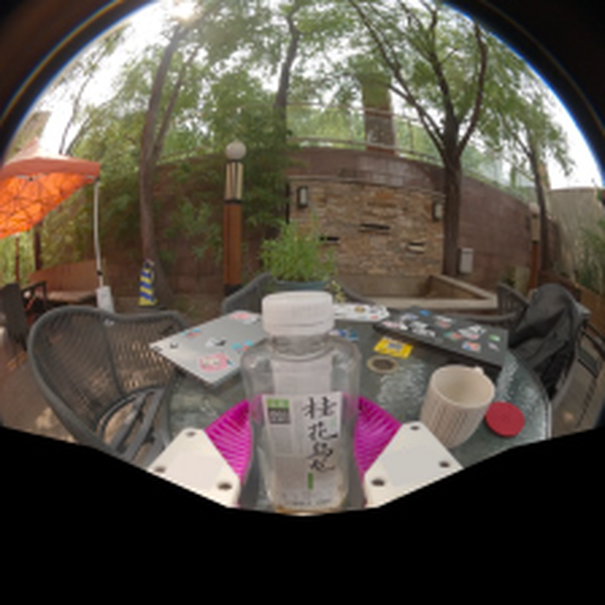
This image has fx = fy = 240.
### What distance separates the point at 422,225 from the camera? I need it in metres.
roughly 3.46 m

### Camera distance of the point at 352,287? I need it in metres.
roughly 3.65 m

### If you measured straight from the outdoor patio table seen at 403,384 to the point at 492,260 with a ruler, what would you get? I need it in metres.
roughly 5.05 m

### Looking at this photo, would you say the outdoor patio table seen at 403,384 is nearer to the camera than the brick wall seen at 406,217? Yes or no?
yes

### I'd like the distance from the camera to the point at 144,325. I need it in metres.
roughly 0.73 m

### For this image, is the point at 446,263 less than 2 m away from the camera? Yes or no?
no

